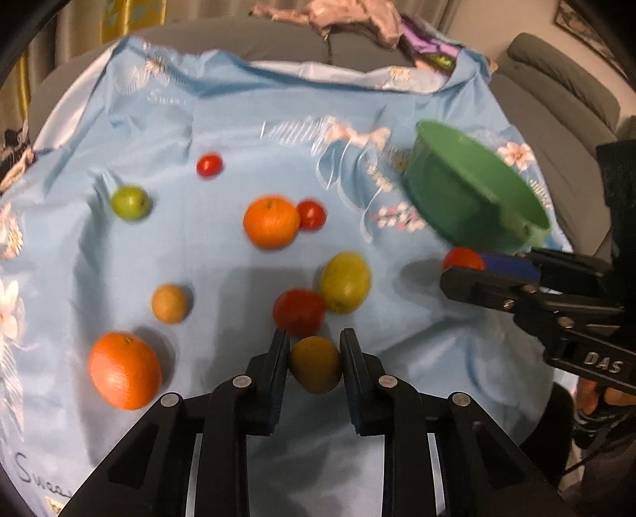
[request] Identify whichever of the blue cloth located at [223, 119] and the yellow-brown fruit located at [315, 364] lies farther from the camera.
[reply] The blue cloth
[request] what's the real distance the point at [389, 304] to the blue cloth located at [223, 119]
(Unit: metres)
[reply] Approx. 0.333m
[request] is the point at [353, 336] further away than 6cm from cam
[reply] Yep
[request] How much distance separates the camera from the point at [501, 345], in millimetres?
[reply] Approx. 168mm
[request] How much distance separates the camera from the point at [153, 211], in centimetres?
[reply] Approx. 18.7cm
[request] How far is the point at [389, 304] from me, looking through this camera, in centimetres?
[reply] Approx. 17.5cm
